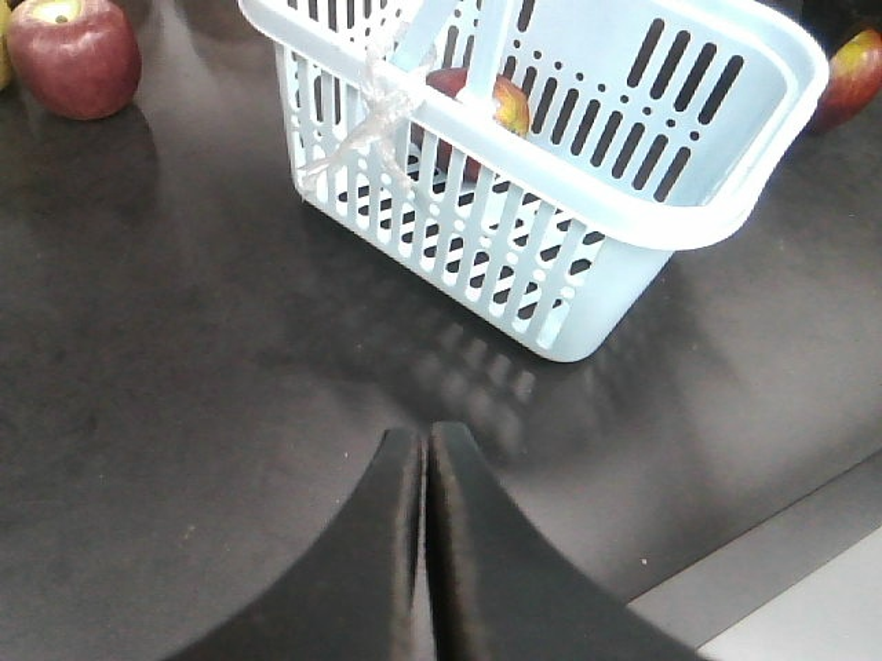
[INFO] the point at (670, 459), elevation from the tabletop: 0.0 centimetres
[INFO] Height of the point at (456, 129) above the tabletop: 14.5 centimetres
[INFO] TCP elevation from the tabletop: 21.3 centimetres
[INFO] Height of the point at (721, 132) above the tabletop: 9.0 centimetres
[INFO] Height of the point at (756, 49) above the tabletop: 13.8 centimetres
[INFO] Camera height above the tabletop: 32.6 centimetres
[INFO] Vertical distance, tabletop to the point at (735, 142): 9.2 centimetres
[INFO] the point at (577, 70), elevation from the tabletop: 7.8 centimetres
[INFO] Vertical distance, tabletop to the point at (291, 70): 11.8 centimetres
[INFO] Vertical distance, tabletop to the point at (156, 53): 0.0 centimetres
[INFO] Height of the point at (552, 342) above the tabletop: 2.6 centimetres
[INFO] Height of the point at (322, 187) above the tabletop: 2.8 centimetres
